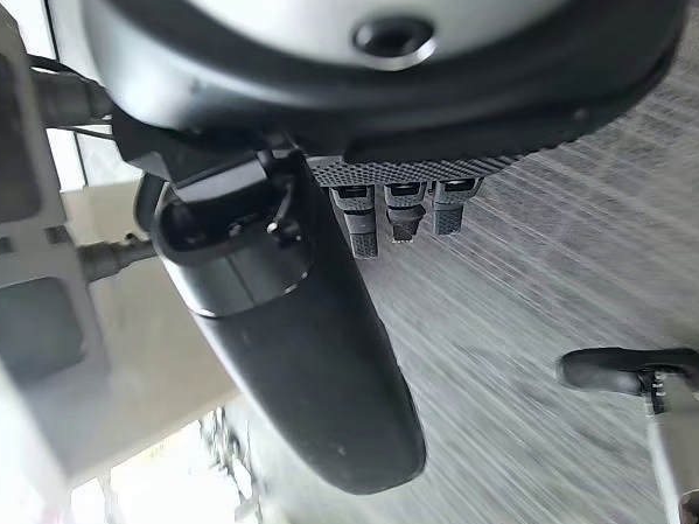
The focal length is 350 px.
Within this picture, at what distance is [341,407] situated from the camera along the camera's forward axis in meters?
0.092

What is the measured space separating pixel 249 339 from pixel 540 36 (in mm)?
78

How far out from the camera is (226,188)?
0.228 feet

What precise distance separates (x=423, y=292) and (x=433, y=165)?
63.1 cm

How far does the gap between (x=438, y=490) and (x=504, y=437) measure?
8.41 inches

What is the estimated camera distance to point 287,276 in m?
0.073

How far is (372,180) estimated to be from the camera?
117 millimetres

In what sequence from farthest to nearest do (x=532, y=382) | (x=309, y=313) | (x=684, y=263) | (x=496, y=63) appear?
(x=532, y=382), (x=684, y=263), (x=309, y=313), (x=496, y=63)

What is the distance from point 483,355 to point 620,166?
384mm

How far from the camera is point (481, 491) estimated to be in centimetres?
70.6

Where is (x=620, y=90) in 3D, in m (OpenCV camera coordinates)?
(0.047, -0.030, 0.062)

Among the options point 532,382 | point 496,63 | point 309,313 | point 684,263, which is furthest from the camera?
point 532,382

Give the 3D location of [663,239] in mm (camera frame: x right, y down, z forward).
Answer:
(455, -32, 504)

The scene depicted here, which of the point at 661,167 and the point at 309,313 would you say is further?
the point at 661,167

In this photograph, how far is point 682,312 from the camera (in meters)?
0.504

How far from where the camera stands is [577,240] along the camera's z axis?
0.565m

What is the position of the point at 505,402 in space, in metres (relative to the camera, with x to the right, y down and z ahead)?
(0.299, 0.268, 0.661)

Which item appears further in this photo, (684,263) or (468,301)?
(468,301)

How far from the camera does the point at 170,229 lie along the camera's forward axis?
0.237 ft

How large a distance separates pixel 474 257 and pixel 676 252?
0.934 ft

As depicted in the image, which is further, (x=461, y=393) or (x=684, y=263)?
(x=461, y=393)

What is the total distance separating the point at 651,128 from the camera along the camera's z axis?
49.3 centimetres

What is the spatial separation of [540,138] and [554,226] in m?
0.597
